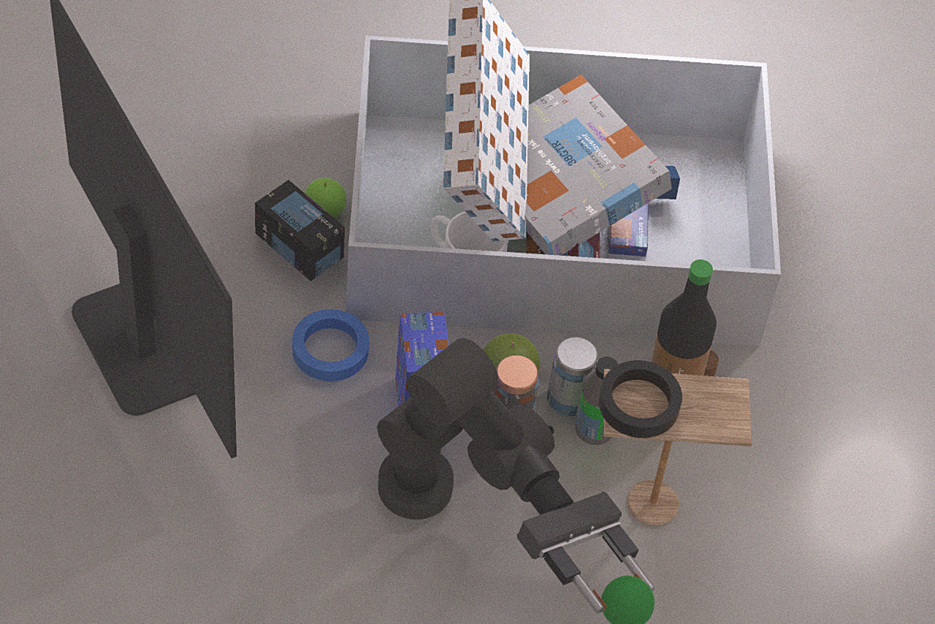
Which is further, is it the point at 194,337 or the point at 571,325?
the point at 571,325

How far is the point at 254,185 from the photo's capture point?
10.911 feet

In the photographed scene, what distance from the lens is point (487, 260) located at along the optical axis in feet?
10.065

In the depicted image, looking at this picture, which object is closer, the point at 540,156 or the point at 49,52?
the point at 540,156

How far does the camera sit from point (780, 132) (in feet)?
11.351

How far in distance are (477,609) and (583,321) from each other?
0.482 m

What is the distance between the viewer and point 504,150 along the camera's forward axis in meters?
3.094

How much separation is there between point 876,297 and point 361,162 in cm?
78.7

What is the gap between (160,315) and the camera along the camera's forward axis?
301.1 cm

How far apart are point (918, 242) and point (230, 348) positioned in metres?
1.160

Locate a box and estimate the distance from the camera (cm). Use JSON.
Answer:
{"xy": [299, 230], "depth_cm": 318.7}

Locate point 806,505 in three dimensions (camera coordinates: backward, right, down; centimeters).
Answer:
(-304.9, 46.6, 26.7)

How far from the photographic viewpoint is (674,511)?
3.020m

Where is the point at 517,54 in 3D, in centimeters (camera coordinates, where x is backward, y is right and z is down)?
(-319.2, 7.2, -37.1)

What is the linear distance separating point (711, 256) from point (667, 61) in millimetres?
299

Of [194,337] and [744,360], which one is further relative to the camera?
[744,360]

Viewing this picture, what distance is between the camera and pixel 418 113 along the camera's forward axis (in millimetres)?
3415

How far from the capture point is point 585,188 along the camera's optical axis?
10.405 ft
